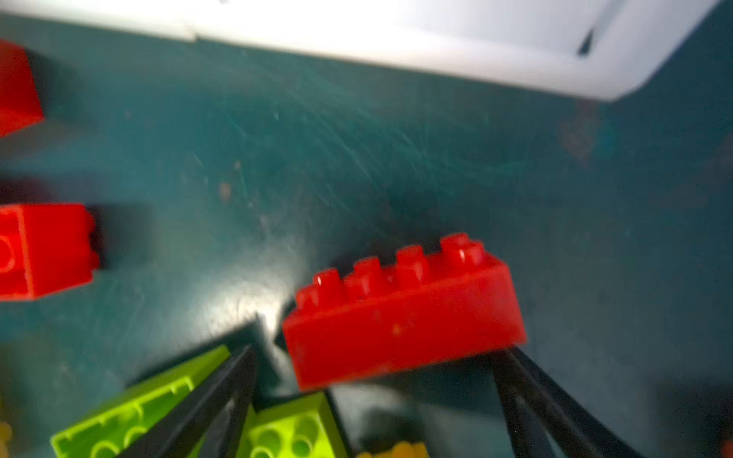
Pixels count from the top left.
Looking at the gripper, is the studs-up red brick located at (x=431, y=309) off to its left or its right? right
How would you describe where the green brick located at (x=105, y=433) is, relative to the fingers, on all three gripper axes (cm)? Number only. Positive means right and down and forward. [-9.9, 2.8, -0.8]
quick one: wrist camera frame, up or down for the fingers to point at the studs-up red brick located at (x=431, y=309) up
